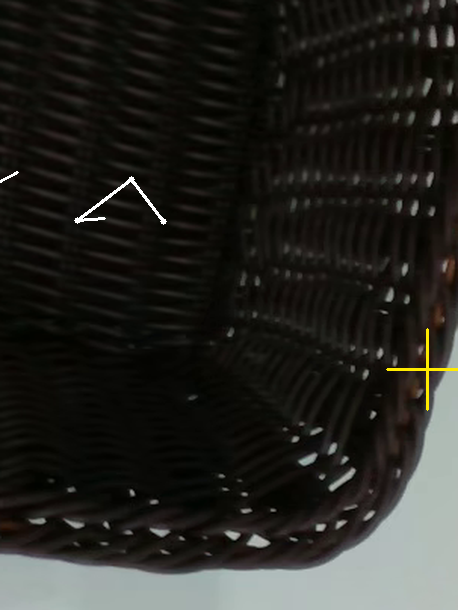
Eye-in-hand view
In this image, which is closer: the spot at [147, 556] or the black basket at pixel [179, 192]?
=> I'd say the spot at [147, 556].
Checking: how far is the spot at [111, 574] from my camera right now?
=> About 12.7 inches.
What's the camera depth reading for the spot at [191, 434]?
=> I'd say 10.9 inches.
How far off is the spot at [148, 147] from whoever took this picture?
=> Estimated at 12.1 inches.
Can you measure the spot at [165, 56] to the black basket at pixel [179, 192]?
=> Straight line: 1.7 inches.
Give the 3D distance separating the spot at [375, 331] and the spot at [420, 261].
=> The distance is about 0.9 inches.
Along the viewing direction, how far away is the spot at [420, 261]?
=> Somewhere near 10.2 inches.
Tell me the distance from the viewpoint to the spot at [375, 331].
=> It's about 10.4 inches away.
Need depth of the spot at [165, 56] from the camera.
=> Looks like 12.1 inches.
